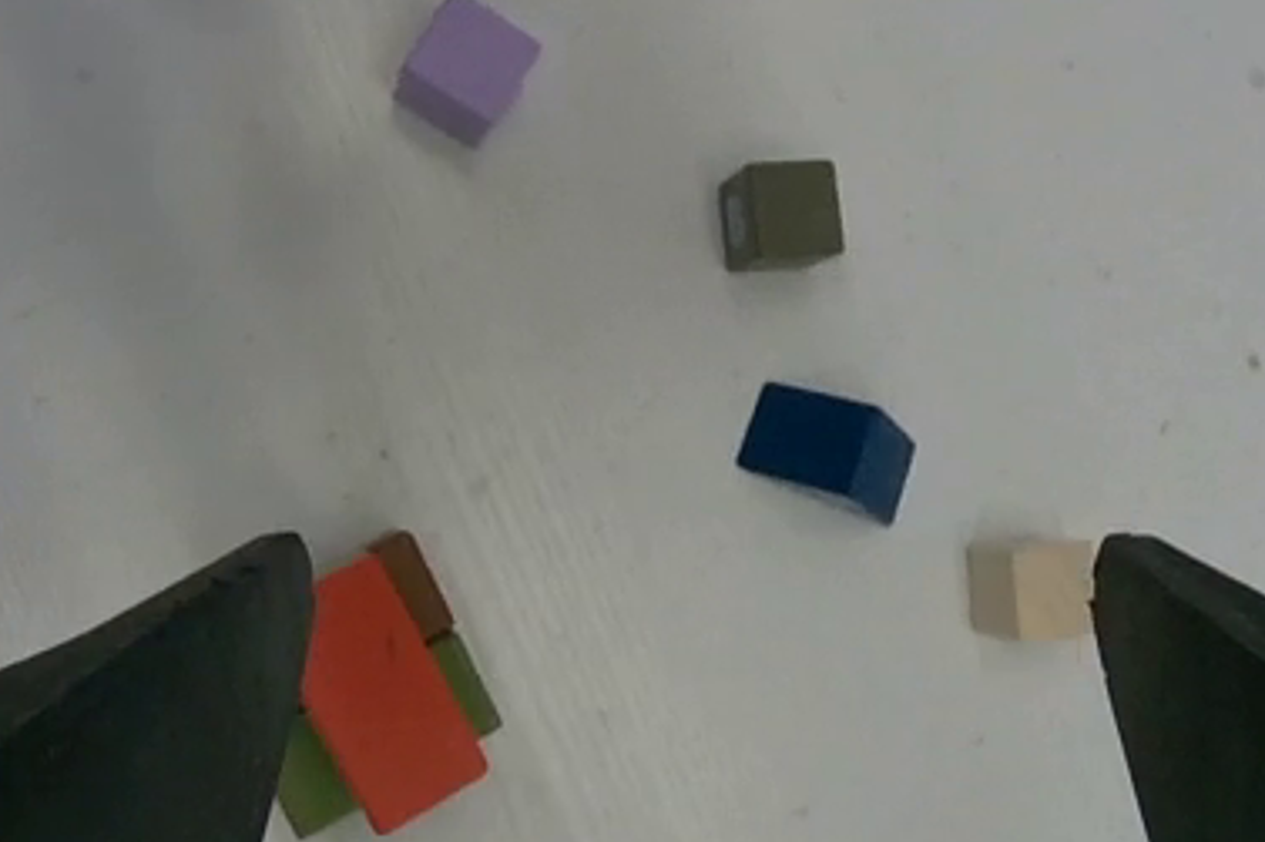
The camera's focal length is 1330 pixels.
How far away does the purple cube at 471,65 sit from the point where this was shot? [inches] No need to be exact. The depth is 15in.
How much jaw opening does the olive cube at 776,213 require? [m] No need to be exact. 0.04m wide.
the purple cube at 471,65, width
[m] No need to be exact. My estimate is 0.03m.
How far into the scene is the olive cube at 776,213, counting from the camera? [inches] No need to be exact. Depth: 16in.
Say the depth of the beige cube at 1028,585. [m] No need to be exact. It's about 0.42m away.
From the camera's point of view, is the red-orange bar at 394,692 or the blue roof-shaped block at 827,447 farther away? The blue roof-shaped block is further.
